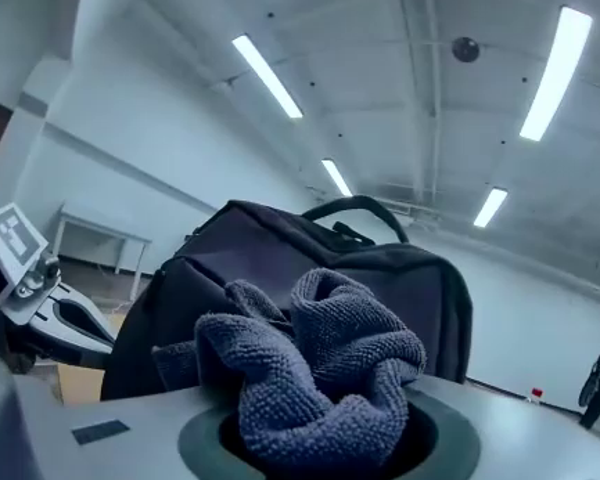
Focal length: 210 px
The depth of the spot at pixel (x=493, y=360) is 8.4 feet.
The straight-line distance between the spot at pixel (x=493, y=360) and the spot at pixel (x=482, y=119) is 13.7 feet.
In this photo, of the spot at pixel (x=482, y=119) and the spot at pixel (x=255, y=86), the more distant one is the spot at pixel (x=255, y=86).
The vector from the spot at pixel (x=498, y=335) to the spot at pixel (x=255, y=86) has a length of 20.1 feet.
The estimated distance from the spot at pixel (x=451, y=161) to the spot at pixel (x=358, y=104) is 5.8 feet.
